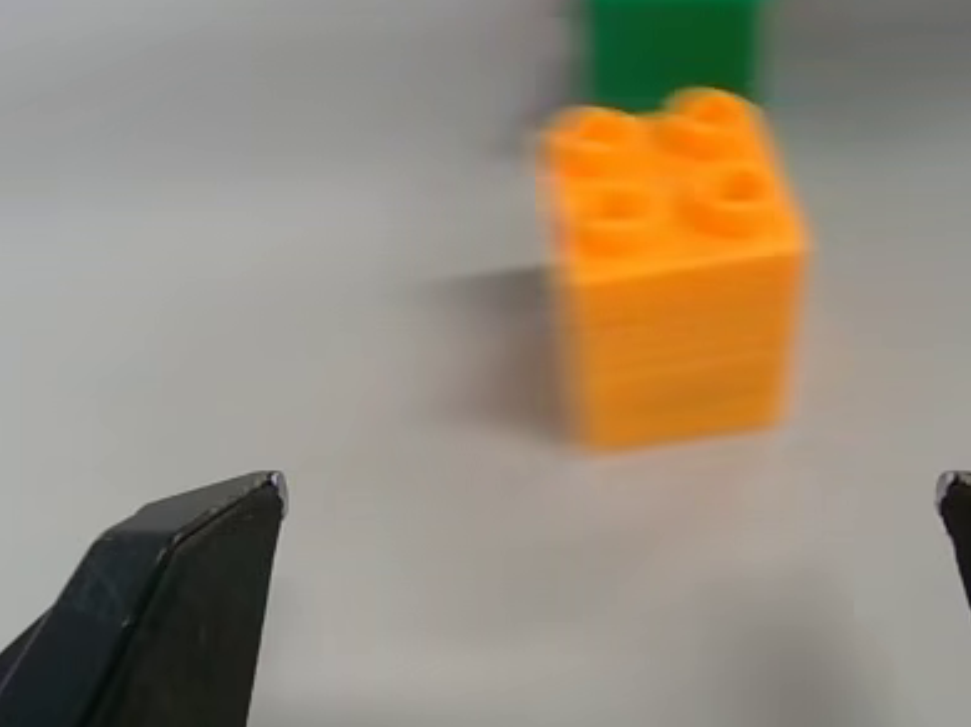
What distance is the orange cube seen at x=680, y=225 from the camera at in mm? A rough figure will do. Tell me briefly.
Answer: Around 127 millimeters.
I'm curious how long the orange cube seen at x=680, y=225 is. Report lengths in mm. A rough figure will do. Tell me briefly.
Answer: Estimated 46 millimeters.
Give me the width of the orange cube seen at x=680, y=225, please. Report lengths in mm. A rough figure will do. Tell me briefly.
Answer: Somewhere near 31 millimeters.
